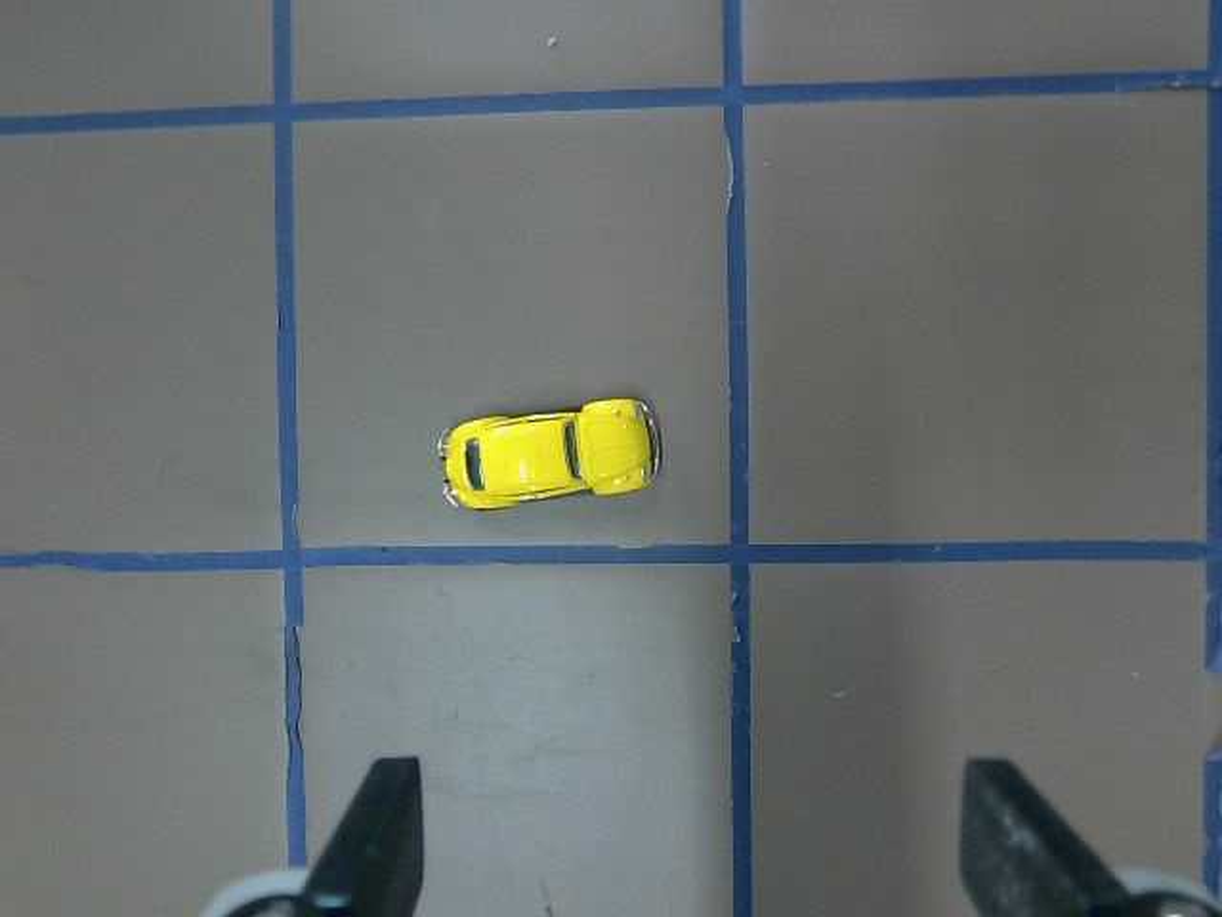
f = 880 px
wondering how long the car at (600, 447) is
(a) 45 millimeters
(b) 71 millimeters
(c) 181 millimeters
(d) 114 millimeters
(d) 114 millimeters
Width of the car at (600, 447) greater than 30 millimeters?
(a) No
(b) Yes
(b) Yes
Distance of the car at (600, 447) from the lens?
(a) 835 millimeters
(b) 438 millimeters
(c) 230 millimeters
(b) 438 millimeters
